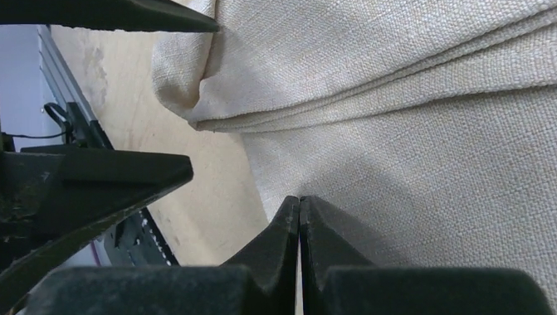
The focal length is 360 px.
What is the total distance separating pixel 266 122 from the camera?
0.518 ft

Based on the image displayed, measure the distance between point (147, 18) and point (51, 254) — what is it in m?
0.09

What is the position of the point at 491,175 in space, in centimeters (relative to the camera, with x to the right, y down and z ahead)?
(6.1, 0.5, 9.9)

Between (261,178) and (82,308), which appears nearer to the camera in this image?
(82,308)

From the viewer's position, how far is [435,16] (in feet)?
0.32

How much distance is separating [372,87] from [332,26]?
2.5cm

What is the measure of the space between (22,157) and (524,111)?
0.19 meters

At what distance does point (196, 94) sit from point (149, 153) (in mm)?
41

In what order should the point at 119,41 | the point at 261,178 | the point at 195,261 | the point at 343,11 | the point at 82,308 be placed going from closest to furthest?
the point at 82,308 → the point at 343,11 → the point at 261,178 → the point at 195,261 → the point at 119,41

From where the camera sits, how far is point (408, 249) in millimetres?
121

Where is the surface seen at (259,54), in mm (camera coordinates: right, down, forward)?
(-8, -43, 151)

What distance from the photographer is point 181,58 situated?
0.17 m

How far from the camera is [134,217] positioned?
1.163 ft

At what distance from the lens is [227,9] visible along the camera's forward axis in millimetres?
157

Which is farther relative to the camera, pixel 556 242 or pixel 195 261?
pixel 195 261

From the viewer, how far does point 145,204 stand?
16.5cm

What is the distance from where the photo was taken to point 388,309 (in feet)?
0.10

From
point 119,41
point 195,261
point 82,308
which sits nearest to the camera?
point 82,308

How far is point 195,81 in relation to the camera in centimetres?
17.6

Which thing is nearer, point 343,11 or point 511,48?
point 511,48

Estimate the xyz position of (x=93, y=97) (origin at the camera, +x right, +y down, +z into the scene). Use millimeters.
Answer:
(-208, -68, 421)

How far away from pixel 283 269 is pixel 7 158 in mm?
147

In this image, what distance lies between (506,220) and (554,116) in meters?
0.03
